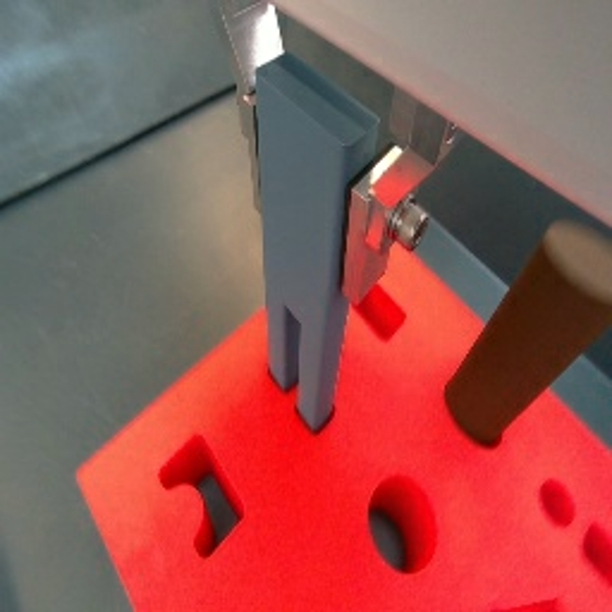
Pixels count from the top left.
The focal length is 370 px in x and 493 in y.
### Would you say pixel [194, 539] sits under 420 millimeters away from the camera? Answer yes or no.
yes

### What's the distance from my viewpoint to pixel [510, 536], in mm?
around 190 millimeters

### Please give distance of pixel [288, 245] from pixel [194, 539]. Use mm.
around 116 millimeters

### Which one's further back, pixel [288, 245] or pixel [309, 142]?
pixel [288, 245]

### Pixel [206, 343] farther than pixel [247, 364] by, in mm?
around 62 millimeters

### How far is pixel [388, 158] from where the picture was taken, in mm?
around 104 millimeters

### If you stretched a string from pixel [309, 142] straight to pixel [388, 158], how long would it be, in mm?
around 23 millimeters

